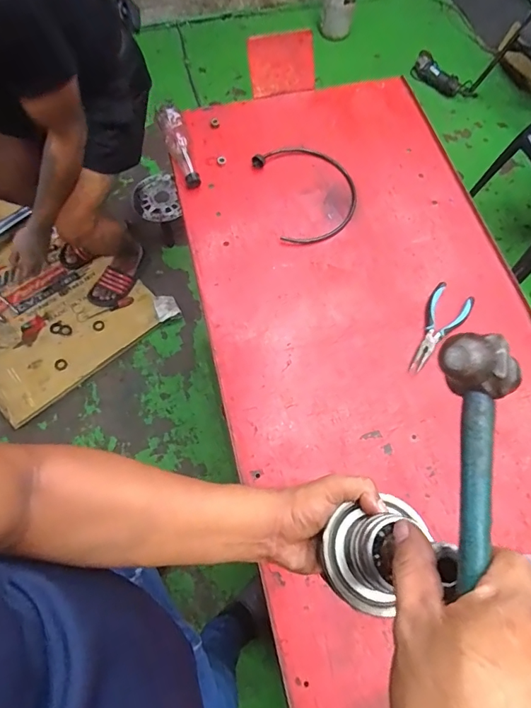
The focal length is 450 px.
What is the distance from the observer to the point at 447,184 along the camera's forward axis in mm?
920

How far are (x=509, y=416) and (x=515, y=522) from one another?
16.6 centimetres

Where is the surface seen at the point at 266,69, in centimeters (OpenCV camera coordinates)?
(0.1, -62.9, 95.4)

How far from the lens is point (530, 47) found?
1.603 metres

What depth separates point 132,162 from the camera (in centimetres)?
107.9

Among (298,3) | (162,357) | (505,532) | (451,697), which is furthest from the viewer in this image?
(298,3)

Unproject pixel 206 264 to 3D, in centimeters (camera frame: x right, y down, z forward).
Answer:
(-11.3, -17.2, 85.1)

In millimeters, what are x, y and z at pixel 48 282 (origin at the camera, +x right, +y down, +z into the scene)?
(-758, -250, 1536)

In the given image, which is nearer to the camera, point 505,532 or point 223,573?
point 505,532

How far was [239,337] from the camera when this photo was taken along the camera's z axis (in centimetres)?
80.3

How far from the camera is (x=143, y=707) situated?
0.297 meters

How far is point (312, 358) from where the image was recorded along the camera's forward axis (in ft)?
2.607

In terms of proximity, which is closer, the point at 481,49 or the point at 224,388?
the point at 224,388

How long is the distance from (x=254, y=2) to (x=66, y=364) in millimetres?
1815

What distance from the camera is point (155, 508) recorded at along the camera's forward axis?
0.398 metres

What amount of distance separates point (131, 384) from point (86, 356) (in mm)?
174

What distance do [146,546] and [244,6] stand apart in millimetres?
2346

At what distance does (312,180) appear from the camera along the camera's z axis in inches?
36.56

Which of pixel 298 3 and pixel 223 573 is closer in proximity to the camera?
pixel 223 573

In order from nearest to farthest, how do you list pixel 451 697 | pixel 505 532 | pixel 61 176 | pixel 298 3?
pixel 451 697 → pixel 505 532 → pixel 61 176 → pixel 298 3

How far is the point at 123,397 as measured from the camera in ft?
4.684

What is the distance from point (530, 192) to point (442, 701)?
196.1 cm

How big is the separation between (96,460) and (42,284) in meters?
1.342
